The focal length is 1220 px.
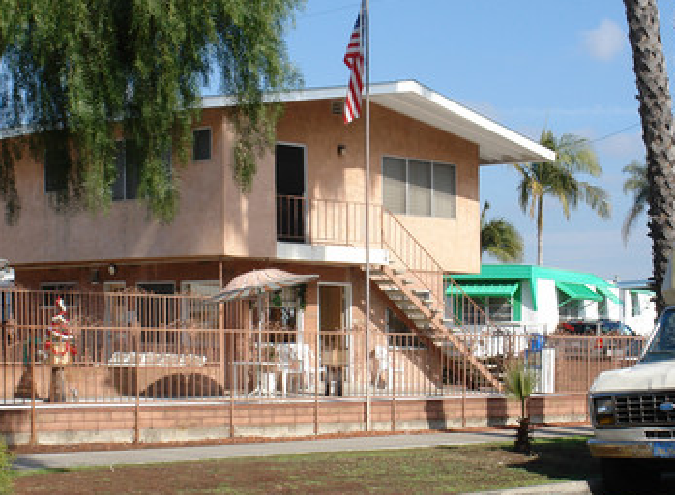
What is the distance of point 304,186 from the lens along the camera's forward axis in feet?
82.9

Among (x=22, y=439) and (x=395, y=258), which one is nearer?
(x=22, y=439)

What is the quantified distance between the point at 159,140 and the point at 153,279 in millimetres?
14365

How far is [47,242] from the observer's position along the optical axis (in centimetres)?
2612

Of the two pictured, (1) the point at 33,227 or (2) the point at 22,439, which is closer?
(2) the point at 22,439

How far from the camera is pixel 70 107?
10.2 meters

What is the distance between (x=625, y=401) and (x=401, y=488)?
2.52m

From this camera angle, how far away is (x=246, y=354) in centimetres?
1943

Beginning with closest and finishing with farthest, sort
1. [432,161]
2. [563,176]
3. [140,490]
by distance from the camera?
[140,490]
[432,161]
[563,176]

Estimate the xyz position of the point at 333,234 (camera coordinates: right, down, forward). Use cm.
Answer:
(-9, -26, 2542)

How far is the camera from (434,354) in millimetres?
24011

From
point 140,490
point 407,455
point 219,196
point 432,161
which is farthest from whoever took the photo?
point 432,161

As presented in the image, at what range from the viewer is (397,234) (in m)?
26.7

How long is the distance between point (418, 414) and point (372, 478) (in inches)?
298

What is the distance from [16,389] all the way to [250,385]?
4.38 metres

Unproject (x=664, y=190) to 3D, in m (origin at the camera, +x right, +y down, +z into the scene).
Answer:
(4.60, -0.80, 17.44)

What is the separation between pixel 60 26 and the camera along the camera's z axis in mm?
10059

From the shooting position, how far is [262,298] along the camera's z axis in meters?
23.4

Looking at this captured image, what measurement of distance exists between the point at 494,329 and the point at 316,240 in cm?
402

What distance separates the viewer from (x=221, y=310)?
19.6 metres

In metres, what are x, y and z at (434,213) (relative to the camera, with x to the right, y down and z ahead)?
(2.18, -0.76, 27.72)

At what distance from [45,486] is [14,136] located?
3.75m

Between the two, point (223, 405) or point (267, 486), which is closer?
point (267, 486)
